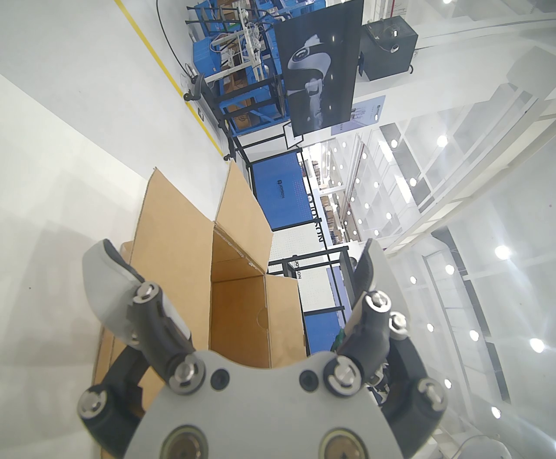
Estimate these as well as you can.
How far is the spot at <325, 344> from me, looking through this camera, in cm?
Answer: 281.1 centimeters
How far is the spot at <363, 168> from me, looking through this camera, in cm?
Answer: 547.1 centimeters
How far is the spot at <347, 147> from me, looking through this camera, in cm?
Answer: 499.3 centimeters
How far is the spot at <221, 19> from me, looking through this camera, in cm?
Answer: 280.9 centimeters
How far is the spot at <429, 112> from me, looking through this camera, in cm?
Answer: 339.2 centimeters
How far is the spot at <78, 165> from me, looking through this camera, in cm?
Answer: 27.9 centimeters
